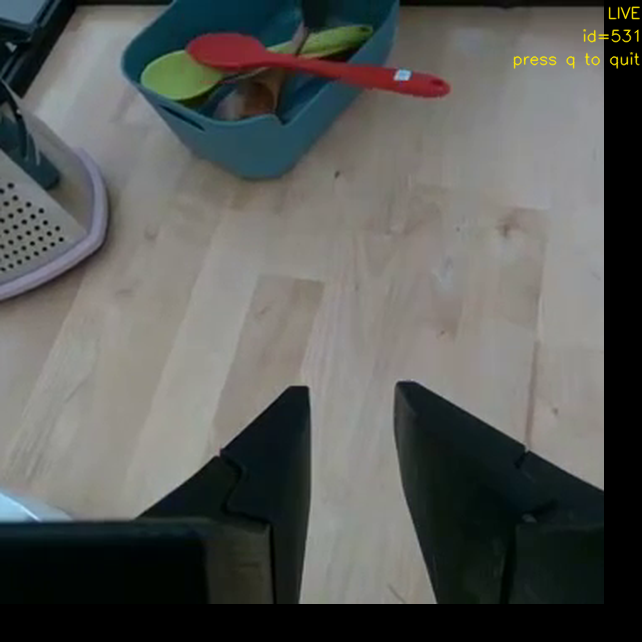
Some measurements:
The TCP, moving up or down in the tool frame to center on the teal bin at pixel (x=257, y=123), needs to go 1.9 inches up.
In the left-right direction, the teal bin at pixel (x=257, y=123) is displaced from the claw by 1.5 inches to the left.
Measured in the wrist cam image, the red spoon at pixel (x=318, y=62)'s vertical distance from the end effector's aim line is 3.5 inches up.
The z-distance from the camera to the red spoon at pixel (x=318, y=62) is 15.5 inches.
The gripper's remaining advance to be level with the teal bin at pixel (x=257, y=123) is 11.5 inches.
